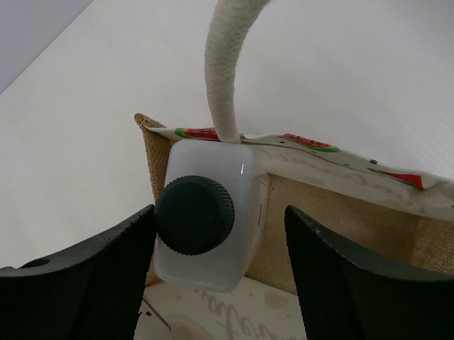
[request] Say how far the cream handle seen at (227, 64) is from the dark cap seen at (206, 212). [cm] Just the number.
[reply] 6.4
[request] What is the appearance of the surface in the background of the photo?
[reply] The background surface is plain, smooth and pale grey or white.
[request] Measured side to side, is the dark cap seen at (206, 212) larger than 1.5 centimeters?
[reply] yep
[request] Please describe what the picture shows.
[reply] Two dark gripper fingers are positioned around a pale bottle with a dark, round cap in an open bag with a thick, cream handle.
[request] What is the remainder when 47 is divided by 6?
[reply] The remainder is 5.
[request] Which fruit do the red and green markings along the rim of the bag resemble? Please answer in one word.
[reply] Watermelon
